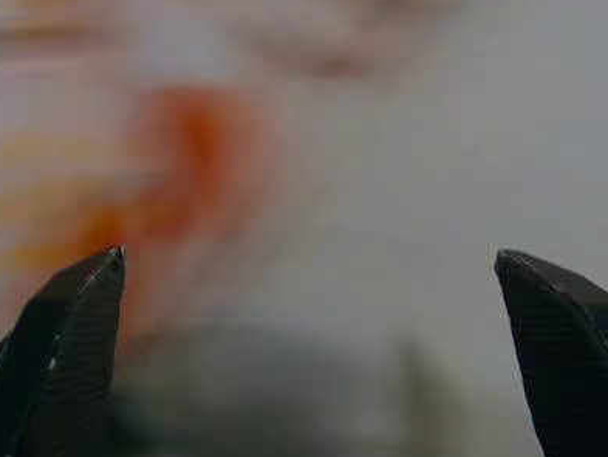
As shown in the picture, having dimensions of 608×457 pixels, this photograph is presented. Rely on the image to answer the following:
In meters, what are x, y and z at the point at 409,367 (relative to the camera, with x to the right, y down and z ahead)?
(0.028, 0.037, 0.174)

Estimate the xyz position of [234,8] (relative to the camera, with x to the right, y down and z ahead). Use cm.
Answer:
(-2.6, -8.2, 22.8)

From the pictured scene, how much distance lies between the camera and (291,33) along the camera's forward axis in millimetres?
236

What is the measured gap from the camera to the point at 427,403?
0.168 m

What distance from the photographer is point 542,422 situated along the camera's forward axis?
99 millimetres

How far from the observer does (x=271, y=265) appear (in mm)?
193

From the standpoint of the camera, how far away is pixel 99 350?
0.312 feet

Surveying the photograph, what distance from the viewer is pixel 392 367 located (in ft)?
0.573

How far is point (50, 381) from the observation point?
0.243ft

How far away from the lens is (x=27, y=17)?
0.703 feet

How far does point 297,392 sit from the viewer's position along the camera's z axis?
0.577ft
